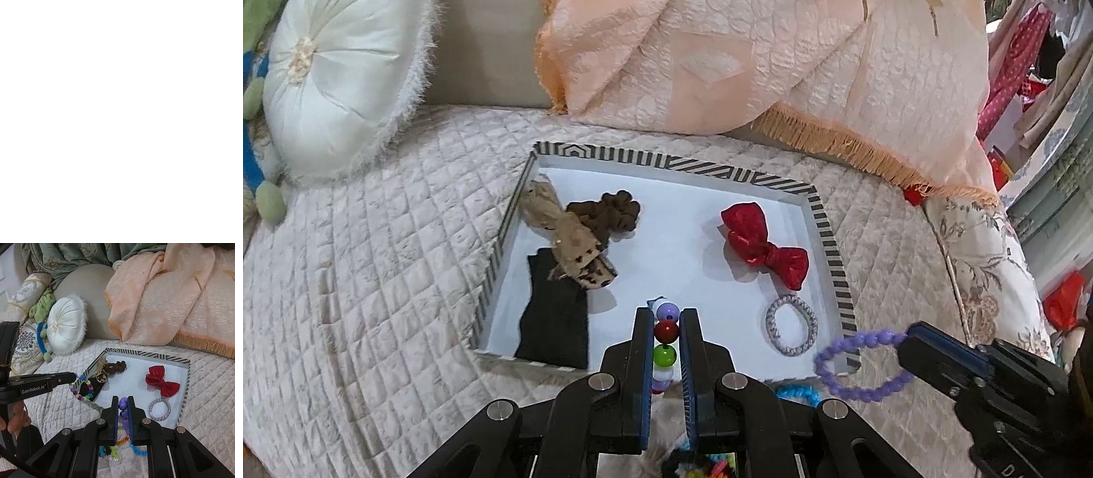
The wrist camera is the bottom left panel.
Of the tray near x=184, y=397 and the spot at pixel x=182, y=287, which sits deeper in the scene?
spot at pixel x=182, y=287
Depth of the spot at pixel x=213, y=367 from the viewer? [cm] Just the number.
27.0
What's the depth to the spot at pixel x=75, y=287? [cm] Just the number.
56.5
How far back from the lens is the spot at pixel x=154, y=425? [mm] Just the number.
65
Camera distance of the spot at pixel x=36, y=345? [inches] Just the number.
25.7
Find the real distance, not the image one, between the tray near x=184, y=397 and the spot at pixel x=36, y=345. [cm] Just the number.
88.9
